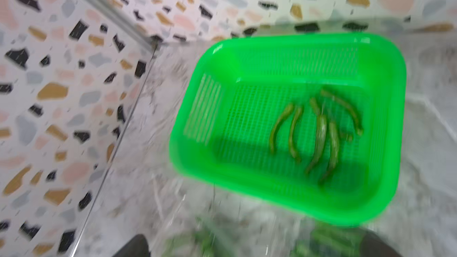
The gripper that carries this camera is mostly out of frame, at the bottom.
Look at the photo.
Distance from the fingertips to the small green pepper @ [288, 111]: 37.3 centimetres.
